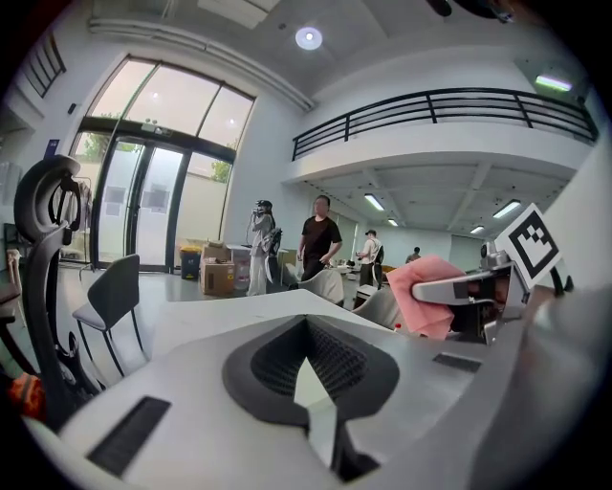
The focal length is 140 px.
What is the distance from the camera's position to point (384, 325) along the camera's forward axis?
94.4cm

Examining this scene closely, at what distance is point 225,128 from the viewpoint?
8.277 feet

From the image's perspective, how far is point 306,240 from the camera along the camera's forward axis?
6.609 feet

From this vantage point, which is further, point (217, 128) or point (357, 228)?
point (357, 228)

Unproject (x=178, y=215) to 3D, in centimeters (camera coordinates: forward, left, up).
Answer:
(226.4, 247.3, 58.0)

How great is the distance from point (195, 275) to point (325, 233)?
248.8cm

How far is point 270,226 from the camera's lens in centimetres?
225.5

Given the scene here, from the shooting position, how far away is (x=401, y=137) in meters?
1.567

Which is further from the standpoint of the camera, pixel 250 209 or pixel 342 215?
pixel 342 215

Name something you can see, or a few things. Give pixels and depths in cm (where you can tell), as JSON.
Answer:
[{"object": "cloth", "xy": [409, 310], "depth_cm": 17.1}, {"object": "plain black chair", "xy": [110, 301]}, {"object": "bench", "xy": [221, 317], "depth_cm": 42.3}]

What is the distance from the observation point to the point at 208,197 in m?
2.637

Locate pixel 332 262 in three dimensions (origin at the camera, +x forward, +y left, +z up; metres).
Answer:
(5.472, -1.047, -0.664)

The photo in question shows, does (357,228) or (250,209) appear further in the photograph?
(357,228)

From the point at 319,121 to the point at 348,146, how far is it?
1.766 m

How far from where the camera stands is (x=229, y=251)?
2465 mm

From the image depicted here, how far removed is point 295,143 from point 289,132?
0.355 meters

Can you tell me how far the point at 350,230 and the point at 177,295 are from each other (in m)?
6.058

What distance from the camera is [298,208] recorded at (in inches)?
157.03
